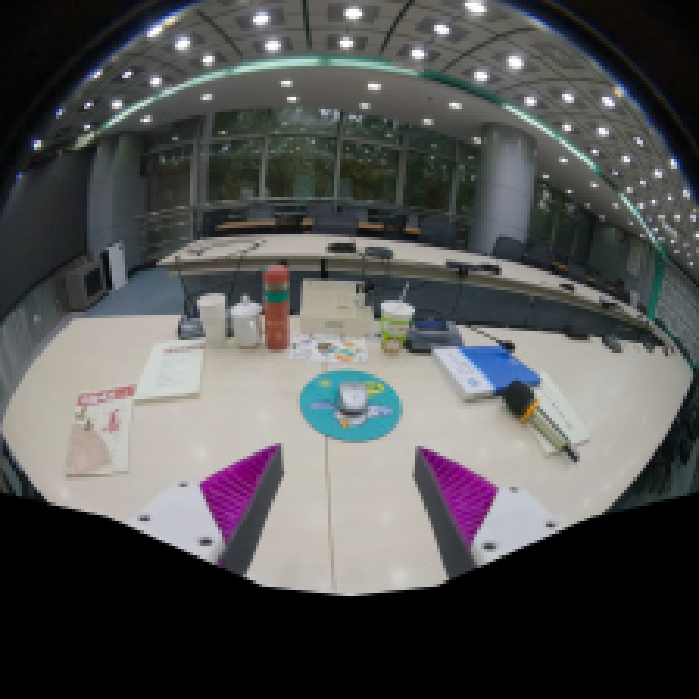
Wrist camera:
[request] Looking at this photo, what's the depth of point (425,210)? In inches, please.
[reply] 204.4 inches from the camera.
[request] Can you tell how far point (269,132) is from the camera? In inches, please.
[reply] It's roughly 148.5 inches from the lens.
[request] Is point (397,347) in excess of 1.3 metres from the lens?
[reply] no
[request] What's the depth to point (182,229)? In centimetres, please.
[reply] Somewhere near 419.3 centimetres.
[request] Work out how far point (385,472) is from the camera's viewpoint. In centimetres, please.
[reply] Approximately 43.5 centimetres.
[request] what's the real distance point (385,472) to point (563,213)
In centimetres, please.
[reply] Around 923.5 centimetres, point to point.
